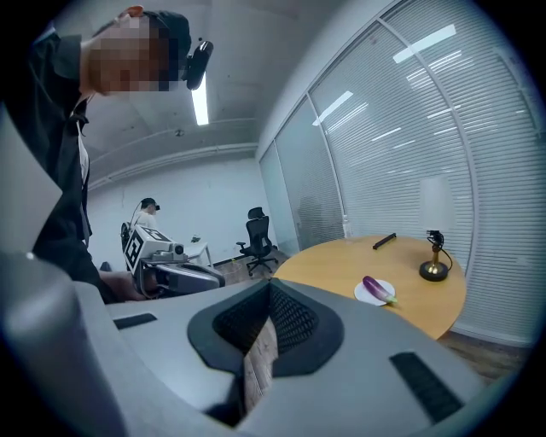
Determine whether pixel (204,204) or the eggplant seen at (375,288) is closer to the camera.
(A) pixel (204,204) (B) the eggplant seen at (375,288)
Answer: B
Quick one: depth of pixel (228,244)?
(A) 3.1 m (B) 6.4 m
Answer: A
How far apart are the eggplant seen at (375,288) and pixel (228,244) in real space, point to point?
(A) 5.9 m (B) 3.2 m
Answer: B
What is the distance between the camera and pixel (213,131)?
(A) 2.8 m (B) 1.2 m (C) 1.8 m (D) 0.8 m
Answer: A
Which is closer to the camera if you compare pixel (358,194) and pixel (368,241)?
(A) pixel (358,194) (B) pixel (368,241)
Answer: B
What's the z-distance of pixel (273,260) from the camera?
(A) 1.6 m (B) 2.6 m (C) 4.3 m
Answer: B
